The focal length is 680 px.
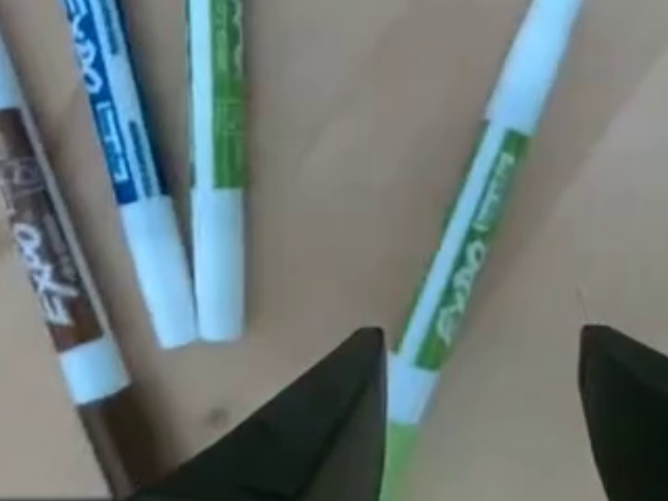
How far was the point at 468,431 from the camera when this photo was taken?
13.0cm

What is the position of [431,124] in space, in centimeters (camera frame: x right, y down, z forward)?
(1.9, -2.4, 12.6)

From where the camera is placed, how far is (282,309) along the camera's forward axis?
13.1cm

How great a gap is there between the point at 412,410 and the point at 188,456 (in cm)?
4.6

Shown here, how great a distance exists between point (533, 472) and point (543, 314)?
31 mm

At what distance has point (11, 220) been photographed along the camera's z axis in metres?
0.135

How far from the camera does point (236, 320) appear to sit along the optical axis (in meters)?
0.131

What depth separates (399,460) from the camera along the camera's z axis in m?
0.131

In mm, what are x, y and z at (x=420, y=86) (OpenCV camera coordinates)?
(16, -31, 125)

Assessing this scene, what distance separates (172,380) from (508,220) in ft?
0.236

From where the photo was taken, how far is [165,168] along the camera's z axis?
0.135m

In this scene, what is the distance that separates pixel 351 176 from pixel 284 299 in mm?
27

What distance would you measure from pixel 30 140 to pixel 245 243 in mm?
45

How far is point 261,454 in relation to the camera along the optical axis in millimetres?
68

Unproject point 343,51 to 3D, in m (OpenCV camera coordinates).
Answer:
(0.002, -0.037, 0.125)

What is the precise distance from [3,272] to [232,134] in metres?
0.052

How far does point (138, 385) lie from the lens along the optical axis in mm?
137

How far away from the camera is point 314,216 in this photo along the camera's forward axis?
0.129 meters
